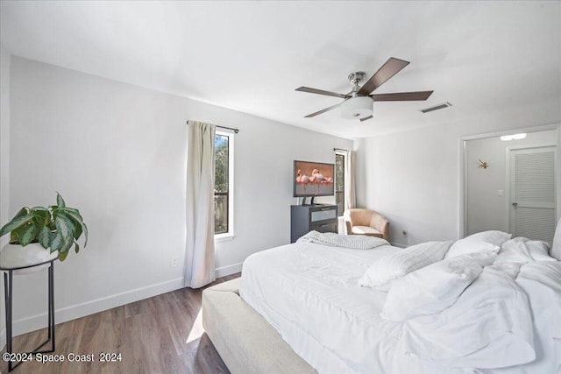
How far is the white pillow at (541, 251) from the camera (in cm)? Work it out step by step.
Edges: (526, 241), (556, 260)
Actual size ≈ 22.6 cm
Size in pixels = √((556 − 526)² + (260 − 241)²) = 36 px
Focal length ≈ 230 px
Depth = focal length × actual size ÷ size in pixels = 230 × 22.6 ÷ 36 = 144.4 cm
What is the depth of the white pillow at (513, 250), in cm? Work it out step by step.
Edges: (495, 260), (533, 259)
Actual size ≈ 23.6 cm
Size in pixels = √((533 − 495)² + (260 − 259)²) = 38 px
Depth = focal length × actual size ÷ size in pixels = 230 × 23.6 ÷ 38 = 142.8 cm
